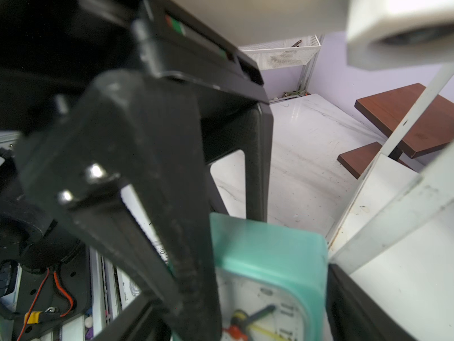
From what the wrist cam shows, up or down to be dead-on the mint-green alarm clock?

up

